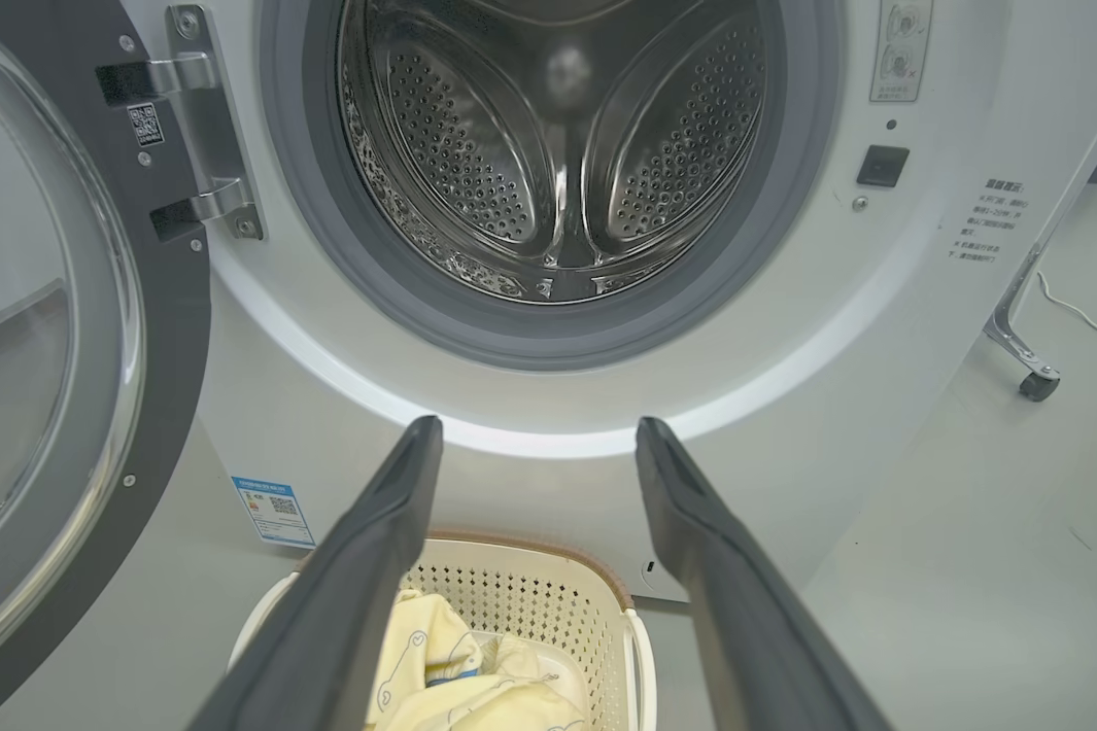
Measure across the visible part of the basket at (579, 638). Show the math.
Real size ≈ 21.1 cm
Edges: (448, 534), (655, 698)
Size in the image = √((655 - 448)² + (698 - 534)²) = 264 px
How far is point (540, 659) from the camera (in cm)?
47.4
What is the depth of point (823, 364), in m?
0.33
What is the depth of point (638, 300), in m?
0.35
